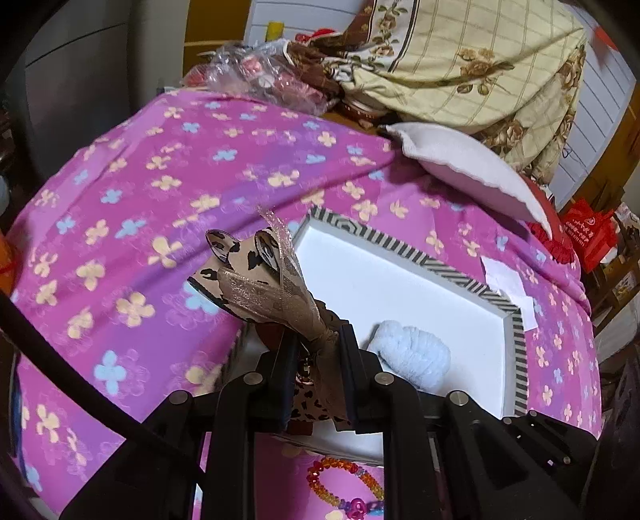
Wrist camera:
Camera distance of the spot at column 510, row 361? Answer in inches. 9.6 in
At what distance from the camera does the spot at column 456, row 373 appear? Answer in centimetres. 23.2 cm
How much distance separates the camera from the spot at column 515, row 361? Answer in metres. 0.237 m
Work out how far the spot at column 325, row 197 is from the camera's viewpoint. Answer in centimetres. 34.4 cm
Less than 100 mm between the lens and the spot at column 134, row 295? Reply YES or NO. NO
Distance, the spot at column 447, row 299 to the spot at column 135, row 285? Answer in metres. 0.363 m
